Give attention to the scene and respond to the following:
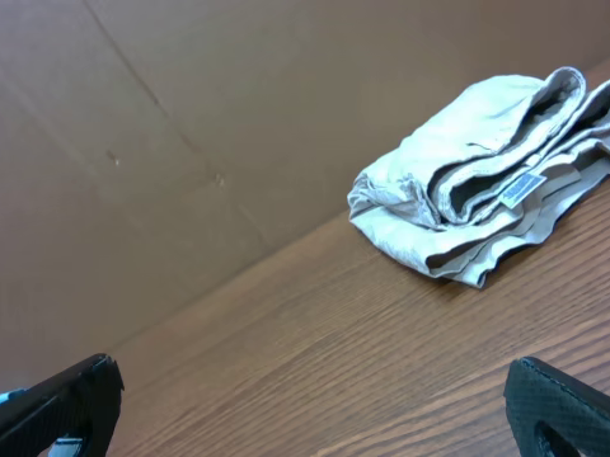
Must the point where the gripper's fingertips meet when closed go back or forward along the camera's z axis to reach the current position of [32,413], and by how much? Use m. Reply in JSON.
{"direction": "back", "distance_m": 0.028}

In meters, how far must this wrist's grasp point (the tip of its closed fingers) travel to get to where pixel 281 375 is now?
0.332

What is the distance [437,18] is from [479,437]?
51.6 cm

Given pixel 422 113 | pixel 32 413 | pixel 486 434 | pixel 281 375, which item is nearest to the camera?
pixel 32 413

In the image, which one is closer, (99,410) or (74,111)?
(99,410)

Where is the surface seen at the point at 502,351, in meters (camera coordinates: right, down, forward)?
(0.141, 0.088, 0.291)

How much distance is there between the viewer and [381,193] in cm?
47.7

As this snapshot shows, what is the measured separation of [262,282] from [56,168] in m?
0.332

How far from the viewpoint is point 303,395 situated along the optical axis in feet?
1.205

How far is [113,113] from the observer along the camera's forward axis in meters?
0.563

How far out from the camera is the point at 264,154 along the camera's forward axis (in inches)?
23.79

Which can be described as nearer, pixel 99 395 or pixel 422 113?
pixel 99 395

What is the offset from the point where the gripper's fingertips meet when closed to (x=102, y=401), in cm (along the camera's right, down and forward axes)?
(-4.5, 0.3, -0.7)

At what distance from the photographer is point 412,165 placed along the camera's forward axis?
0.431 meters

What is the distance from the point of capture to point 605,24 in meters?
0.565

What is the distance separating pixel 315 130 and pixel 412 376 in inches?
15.18

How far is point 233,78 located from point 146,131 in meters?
0.142

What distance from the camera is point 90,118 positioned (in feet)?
1.845

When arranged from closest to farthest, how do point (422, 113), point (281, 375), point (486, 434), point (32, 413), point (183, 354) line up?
point (32, 413) < point (486, 434) < point (281, 375) < point (183, 354) < point (422, 113)

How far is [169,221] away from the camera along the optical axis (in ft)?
2.076

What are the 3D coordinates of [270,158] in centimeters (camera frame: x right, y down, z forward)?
(-5.1, -10.4, 60.8)

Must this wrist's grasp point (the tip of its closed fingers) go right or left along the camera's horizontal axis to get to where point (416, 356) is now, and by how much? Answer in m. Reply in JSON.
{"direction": "right", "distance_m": 0.088}

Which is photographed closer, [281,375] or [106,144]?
[281,375]

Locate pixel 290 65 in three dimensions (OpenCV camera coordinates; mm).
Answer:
(-20, -222, 559)

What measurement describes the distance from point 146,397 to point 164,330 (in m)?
0.148

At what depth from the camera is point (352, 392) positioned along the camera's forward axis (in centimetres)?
33.6

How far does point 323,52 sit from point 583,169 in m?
0.350
